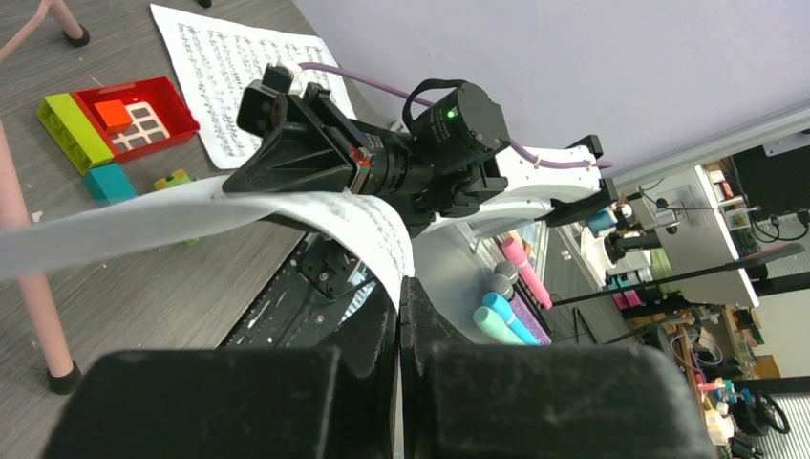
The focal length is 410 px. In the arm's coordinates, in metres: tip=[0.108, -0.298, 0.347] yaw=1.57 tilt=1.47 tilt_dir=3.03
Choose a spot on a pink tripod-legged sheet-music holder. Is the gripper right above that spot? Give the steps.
Pink tripod-legged sheet-music holder: pixel (34, 289)
Where the gripper would land: (106, 391)
Gap right in the image ≈ -0.081 m
Gap up in the image ≈ 0.034 m
Image right, in the arm's axes = (cos(yaw), sin(yaw)) = (cos(1.57), sin(1.57)) = (0.001, 1.000)
Image up, in the arm's axes = (-sin(yaw), cos(yaw)) = (-1.000, 0.001)
Move = gap right · image right + gap up · image up = -0.081 · (0.001, 1.000) + 0.034 · (-1.000, 0.001) = (-0.034, -0.081) m
Goal = tip + move = (0.108, -0.298) + (-0.034, -0.081) = (0.074, -0.379) m
Distance to move = √((-0.034)² + (-0.081)²) = 0.088 m
Lined up (within 0.02 m)? 0.088 ≥ 0.02, so no
